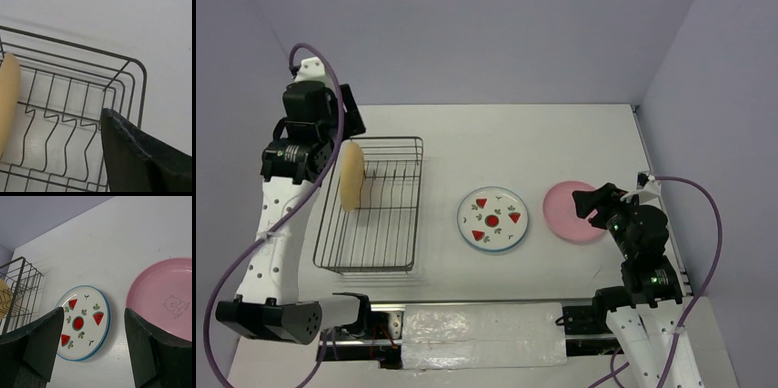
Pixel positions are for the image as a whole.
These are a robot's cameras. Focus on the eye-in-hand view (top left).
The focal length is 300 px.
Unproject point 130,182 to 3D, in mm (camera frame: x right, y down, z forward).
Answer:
(10, 26, 96)

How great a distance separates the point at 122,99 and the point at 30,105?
0.519 ft

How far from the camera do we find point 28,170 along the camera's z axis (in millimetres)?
468

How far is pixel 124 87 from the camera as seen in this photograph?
0.54 meters

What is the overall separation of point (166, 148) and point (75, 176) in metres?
0.41

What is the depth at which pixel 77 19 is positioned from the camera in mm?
547

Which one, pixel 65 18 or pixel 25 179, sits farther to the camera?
pixel 65 18

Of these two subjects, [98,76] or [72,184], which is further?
[98,76]

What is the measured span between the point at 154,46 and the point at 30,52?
229 millimetres

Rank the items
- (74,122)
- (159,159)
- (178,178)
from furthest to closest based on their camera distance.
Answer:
1. (74,122)
2. (159,159)
3. (178,178)

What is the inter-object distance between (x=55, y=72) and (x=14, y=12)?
0.14 meters

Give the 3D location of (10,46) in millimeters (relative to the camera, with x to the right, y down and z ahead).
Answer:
(-151, -87, 507)

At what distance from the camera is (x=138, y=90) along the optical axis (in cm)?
54.1

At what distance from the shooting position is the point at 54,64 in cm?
51.3

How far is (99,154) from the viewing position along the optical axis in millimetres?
500

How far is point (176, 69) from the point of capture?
1.857 feet

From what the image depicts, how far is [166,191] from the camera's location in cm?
6.8

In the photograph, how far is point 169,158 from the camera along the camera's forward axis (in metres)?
0.09

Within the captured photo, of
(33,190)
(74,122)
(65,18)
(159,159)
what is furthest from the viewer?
(65,18)

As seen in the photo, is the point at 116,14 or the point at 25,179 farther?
the point at 116,14

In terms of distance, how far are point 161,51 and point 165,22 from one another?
0.197 feet

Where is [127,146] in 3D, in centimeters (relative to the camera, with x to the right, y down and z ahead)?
(1.0, 1.6, 9.8)
